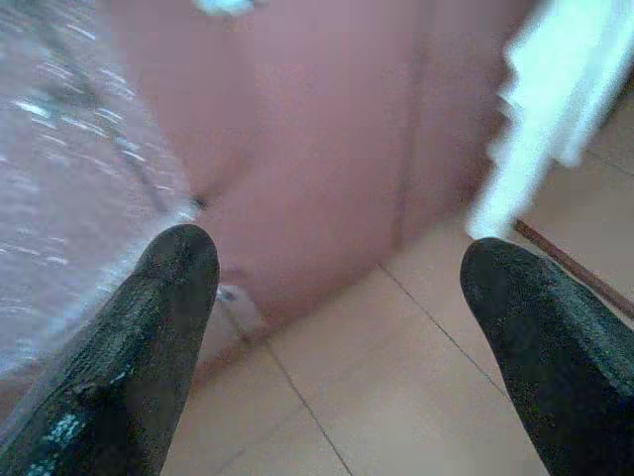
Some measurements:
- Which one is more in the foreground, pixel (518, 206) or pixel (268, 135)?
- pixel (268, 135)
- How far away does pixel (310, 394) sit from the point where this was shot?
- about 78 cm
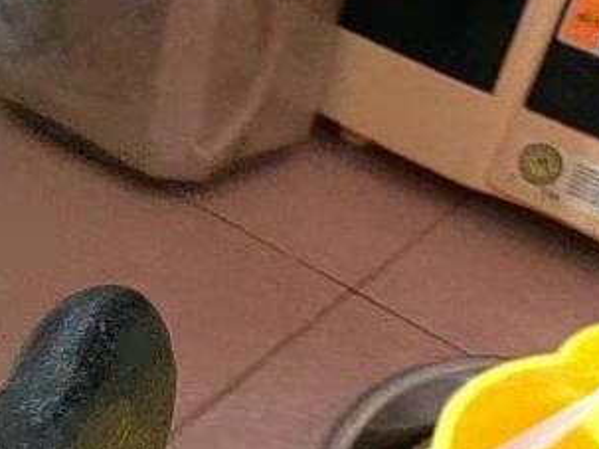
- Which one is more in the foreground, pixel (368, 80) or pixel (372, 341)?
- pixel (372, 341)
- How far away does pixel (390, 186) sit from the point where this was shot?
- about 39 cm
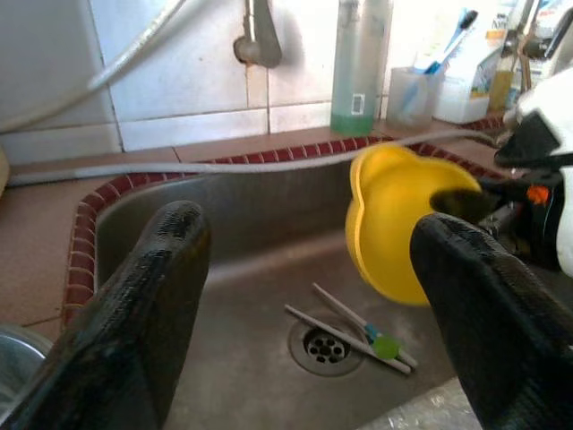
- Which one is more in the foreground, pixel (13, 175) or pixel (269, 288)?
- pixel (13, 175)
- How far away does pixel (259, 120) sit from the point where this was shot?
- about 49 cm
